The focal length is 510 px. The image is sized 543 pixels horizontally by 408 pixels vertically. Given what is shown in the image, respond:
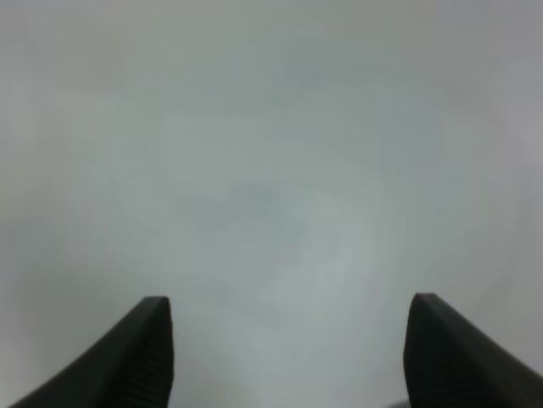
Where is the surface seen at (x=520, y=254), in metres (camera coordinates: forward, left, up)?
(0.280, -0.131, -0.025)

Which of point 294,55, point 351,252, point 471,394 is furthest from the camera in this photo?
point 351,252

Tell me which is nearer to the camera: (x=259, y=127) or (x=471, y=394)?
(x=471, y=394)

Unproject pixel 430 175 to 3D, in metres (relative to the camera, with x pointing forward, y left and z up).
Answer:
(0.248, -0.074, 0.015)

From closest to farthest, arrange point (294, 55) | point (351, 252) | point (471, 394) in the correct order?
1. point (471, 394)
2. point (294, 55)
3. point (351, 252)

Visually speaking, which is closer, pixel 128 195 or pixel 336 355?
pixel 128 195

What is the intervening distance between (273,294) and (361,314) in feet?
0.172

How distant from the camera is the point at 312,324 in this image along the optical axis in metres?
0.293

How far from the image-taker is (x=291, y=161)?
240mm

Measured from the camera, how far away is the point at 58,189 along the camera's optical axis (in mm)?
241

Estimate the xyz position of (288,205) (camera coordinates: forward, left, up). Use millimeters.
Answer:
(254, -6, 1)

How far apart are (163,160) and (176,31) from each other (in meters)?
0.058

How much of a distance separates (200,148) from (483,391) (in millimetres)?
174

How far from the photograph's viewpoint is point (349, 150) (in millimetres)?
239

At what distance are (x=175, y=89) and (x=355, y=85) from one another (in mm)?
76

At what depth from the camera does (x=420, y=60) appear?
21.4 centimetres

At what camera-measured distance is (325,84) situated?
0.718 feet

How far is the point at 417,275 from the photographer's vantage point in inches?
11.10

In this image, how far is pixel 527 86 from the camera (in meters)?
0.226

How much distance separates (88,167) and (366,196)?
132 mm

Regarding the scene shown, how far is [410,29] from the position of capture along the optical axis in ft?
0.679

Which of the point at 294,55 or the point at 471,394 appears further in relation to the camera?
the point at 294,55

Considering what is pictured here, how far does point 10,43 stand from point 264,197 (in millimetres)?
124
